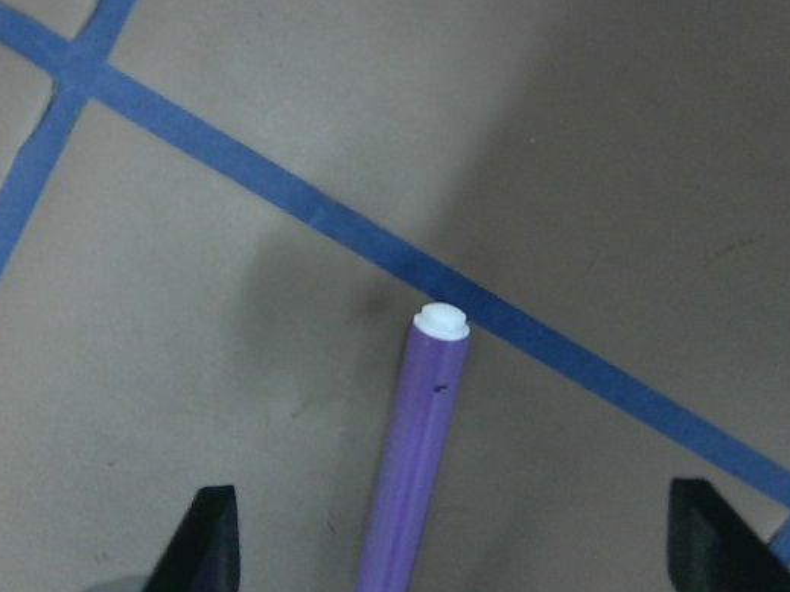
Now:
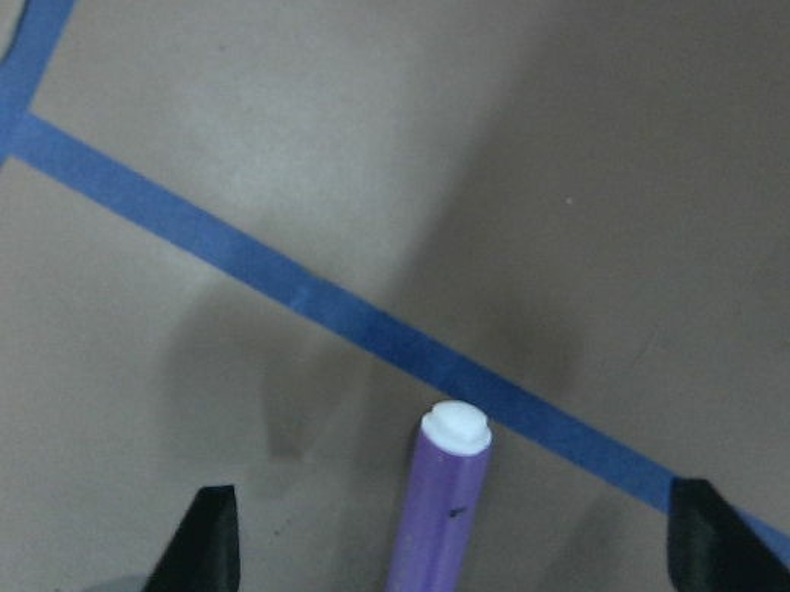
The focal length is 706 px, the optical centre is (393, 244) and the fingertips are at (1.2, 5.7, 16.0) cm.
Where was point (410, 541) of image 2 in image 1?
[403, 414]
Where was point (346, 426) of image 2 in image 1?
[353, 324]
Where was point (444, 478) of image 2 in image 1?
[431, 360]
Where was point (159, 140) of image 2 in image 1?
[208, 86]
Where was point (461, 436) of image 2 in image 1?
[445, 326]
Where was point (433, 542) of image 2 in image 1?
[421, 414]
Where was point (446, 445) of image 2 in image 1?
[433, 333]
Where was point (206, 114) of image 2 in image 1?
[246, 66]
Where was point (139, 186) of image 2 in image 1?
[191, 123]
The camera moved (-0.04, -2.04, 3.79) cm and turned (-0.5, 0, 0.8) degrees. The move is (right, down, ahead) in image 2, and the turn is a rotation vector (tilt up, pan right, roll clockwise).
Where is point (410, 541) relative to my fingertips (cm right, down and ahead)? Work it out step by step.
Same point in image 1: (403, 414)
Lens distortion: small
Without the rotation = (403, 414) rotated by (0.5, 0, -0.8) degrees = (405, 407)
Shift in y = 407 − 541 = -134 px
Pixels from centre = 407 − 244 = 163 px
Depth = (focal length × move down − pixels from centre × move ahead) ÷ shift = (706 × (-2.04) − 163 × 3.79) ÷ (-134) = (-1440.24 − 617.77) ÷ (-134) = -2058.01 ÷ (-134) = 15.4 cm
Right of the camera = (x − centre x) × depth ÷ focal length = (410 − 393) × 15.4 ÷ 706 = 0.4 cm
Down from the camera = (y − centre y) × depth ÷ focal length = (541 − 244) × 15.4 ÷ 706 = 6.5 cm
Offset = (right, down, depth) − fingertips = (0.4, 6.5, 15.4) − (1.2, 5.7, 16.0) = (-0.8, 0.8, -0.6) cm
Between the fingers? yes
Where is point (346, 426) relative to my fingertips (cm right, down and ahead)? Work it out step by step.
Same point in image 1: (353, 324)
Lens distortion: small
Without the rotation = (353, 324) rotated by (0.5, 0, -0.8) degrees = (354, 318)
Shift in y = 318 − 426 = -108 px
Pixels from centre = 318 − 244 = 74 px
Depth = (focal length × move down − pixels from centre × move ahead) ÷ shift = (706 × (-2.04) − 74 × 3.79) ÷ (-108) = (-1440.24 − 280.46) ÷ (-108) = -1720.7 ÷ (-108) = 15.9 cm
Right of the camera = (x − centre x) × depth ÷ focal length = (346 − 393) × 15.9 ÷ 706 = -1.1 cm
Down from the camera = (y − centre y) × depth ÷ focal length = (426 − 244) × 15.9 ÷ 706 = 4.1 cm
Offset = (right, down, depth) − fingertips = (-1.1, 4.1, 15.9) − (1.2, 5.7, 16.0) = (-2.3, -1.6, -0.1) cm
Between the fingers? maybe
